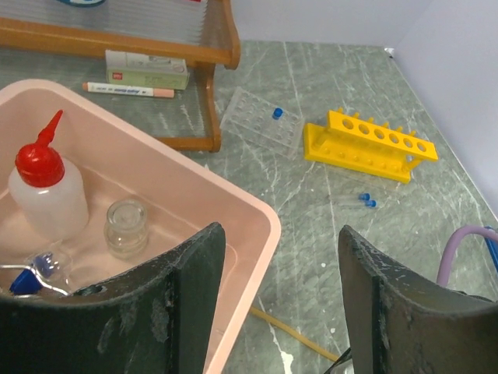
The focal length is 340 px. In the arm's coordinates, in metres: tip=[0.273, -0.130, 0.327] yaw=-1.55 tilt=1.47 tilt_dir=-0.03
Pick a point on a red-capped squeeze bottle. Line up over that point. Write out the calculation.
Red-capped squeeze bottle: pixel (48, 195)
Where the gripper would land: (181, 336)
Gap right in the image ~ -0.154 m
Gap up in the image ~ 0.095 m
Image right, in the arm's axes = (cos(yaw), sin(yaw)) = (cos(-1.55), sin(-1.55)) = (0.021, -1.000)
Image up, in the arm's axes = (-sin(yaw), cos(yaw)) = (1.000, 0.021)
Move = gap right * image right + gap up * image up = -0.154 * (0.021, -1.000) + 0.095 * (1.000, 0.021) = (0.092, 0.156) m
Target = tip + move = (0.273, -0.130) + (0.092, 0.156) = (0.365, 0.026) m
Distance to move = sqrt(0.092**2 + 0.156**2) = 0.181 m
Lined up before the move (within 0.02 m)? 0.181 >= 0.02, so no
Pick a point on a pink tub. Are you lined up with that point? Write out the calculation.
Pink tub: pixel (255, 217)
Where the gripper would land: (181, 336)
Gap right in the image ~ 0.041 m
Gap up in the image ~ 0.104 m
Image right, in the arm's axes = (cos(yaw), sin(yaw)) = (cos(-1.55), sin(-1.55)) = (0.021, -1.000)
Image up, in the arm's axes = (-sin(yaw), cos(yaw)) = (1.000, 0.021)
Move = gap right * image right + gap up * image up = 0.041 * (0.021, -1.000) + 0.104 * (1.000, 0.021) = (0.105, -0.039) m
Target = tip + move = (0.273, -0.130) + (0.105, -0.039) = (0.378, -0.169) m
Distance to move = sqrt(0.105**2 + (-0.039)**2) = 0.112 m
Lined up (within 0.02 m)? 0.112 >= 0.02, so no
